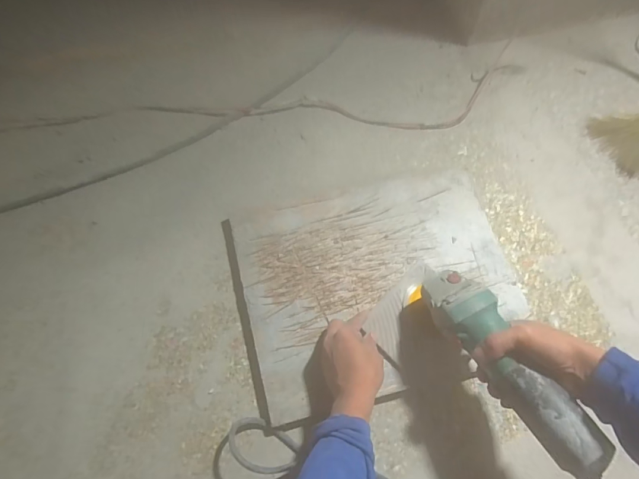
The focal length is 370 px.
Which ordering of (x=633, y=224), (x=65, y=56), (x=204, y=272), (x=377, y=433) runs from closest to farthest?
(x=377, y=433), (x=204, y=272), (x=633, y=224), (x=65, y=56)

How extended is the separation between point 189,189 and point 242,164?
104 mm

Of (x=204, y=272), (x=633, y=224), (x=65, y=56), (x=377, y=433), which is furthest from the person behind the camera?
(x=65, y=56)

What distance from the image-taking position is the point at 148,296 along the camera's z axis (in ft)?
1.867

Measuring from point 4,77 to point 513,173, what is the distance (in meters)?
1.010

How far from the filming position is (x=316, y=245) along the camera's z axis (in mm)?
597

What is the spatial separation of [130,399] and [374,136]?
600mm

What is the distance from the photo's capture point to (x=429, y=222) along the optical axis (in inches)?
24.53

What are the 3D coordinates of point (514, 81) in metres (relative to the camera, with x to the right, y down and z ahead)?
(0.417, -0.338, 0.789)

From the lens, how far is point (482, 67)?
796 mm

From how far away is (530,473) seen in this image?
50.6 cm

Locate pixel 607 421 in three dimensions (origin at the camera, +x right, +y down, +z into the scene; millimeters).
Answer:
(275, 174, 352)

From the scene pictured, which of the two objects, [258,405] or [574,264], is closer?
[258,405]

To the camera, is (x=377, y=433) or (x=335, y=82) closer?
(x=377, y=433)

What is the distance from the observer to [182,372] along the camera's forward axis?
1.748 feet

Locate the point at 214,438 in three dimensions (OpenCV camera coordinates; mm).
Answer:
(-143, 270, 500)

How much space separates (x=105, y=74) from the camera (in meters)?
0.779

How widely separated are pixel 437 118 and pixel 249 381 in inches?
23.75

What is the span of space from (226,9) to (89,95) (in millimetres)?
364

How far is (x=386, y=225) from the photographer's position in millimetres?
618

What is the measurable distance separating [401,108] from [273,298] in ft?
1.531

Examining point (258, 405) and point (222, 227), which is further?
point (222, 227)

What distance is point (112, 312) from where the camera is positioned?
555mm
